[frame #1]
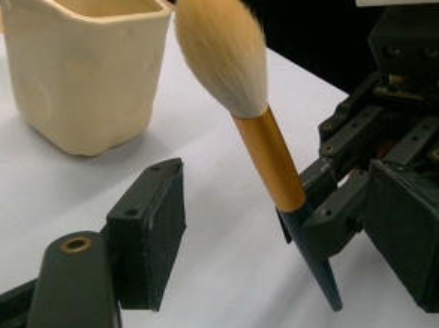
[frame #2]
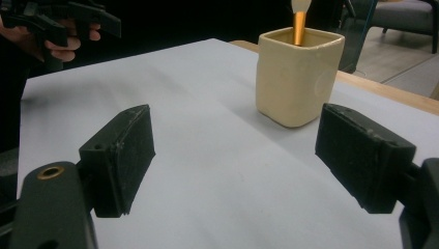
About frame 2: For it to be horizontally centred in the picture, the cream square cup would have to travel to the left.
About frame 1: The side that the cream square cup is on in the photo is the left.
